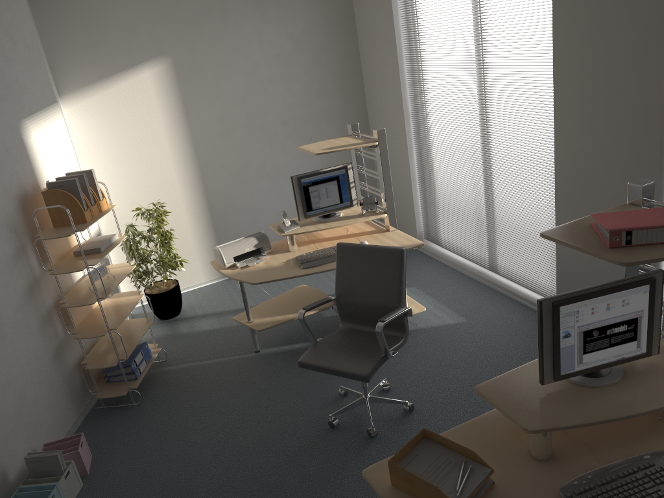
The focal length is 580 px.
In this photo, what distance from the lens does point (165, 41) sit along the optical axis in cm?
535

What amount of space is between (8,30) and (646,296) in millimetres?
4180

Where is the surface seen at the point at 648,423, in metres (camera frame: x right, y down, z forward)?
(1.25, 0.69, 2.27)

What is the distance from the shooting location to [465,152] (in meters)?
5.02

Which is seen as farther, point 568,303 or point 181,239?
point 181,239

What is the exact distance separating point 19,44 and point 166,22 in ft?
5.17

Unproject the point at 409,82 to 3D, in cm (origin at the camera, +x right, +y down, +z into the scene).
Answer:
(75, -161, 554)

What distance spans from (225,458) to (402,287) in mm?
1517

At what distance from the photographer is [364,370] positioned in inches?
128

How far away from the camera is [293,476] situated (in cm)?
332

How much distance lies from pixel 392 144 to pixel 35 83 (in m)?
3.37

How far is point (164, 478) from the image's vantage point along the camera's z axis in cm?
347

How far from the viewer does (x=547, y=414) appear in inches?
85.7

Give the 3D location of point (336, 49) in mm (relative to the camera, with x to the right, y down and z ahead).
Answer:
(44, -2088, 6023)

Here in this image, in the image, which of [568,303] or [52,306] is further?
[52,306]

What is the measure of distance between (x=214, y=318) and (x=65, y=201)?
6.30 feet

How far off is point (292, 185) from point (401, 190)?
1.93 meters

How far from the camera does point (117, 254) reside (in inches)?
225

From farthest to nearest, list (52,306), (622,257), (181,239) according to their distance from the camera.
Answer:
(181,239)
(52,306)
(622,257)

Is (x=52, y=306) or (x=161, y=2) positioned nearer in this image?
(x=52, y=306)

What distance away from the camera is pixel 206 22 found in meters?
5.44

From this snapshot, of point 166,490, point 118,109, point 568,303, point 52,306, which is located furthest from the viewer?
point 118,109

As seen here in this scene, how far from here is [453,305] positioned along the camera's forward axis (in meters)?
4.89
